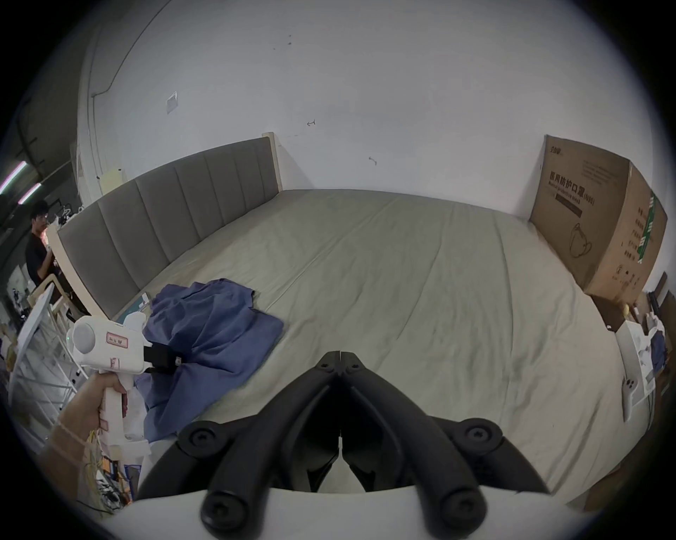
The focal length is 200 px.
(1) closer to camera: point (263, 396) or point (331, 286)?
Solution: Point (263, 396).
(2) Find the distance between point (386, 317) and the camera. Report lengths in centimetres.
Solution: 36.2 cm.
(3) Can you tell how far point (414, 370) is from the camera (centimetres)?
Solution: 27.4 cm.
(4) Please report the distance between the lens and point (319, 294). Report lengths in centimetres.
Solution: 42.2 cm.
(5) Which is closer to where the photo was taken from, point (413, 384) or point (239, 264)?
Solution: Point (413, 384).
(6) Distance from point (414, 370) to point (331, 286) (centimetres)?
Solution: 24.5 cm.
(7) Estimate the true distance between point (319, 294) and point (386, 317). Report lengths in centimetres.
Solution: 14.7 cm.
